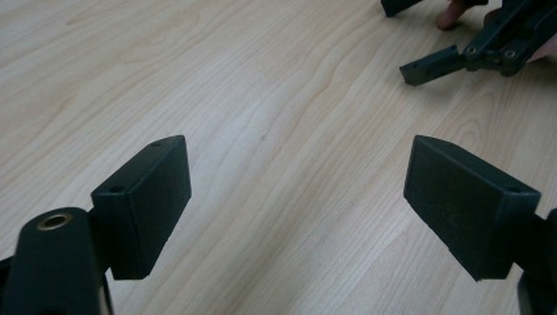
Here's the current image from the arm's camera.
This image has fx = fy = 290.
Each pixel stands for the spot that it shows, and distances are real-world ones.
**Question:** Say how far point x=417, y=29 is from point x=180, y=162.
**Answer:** 27.7 cm

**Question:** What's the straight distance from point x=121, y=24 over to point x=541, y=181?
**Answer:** 35.4 cm

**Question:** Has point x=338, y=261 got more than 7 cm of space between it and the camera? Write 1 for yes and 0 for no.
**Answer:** 1

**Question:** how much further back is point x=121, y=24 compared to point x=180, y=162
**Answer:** 13.7 cm

